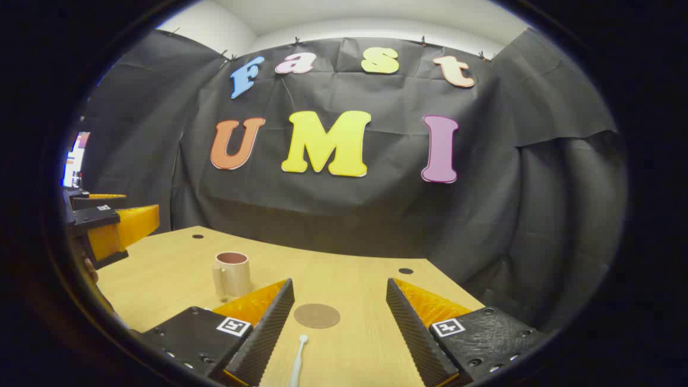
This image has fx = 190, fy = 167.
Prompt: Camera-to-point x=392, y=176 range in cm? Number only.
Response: 70

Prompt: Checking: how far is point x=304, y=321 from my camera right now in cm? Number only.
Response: 29

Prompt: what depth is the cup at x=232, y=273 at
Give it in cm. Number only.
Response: 31

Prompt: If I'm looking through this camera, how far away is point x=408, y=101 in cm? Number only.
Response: 71

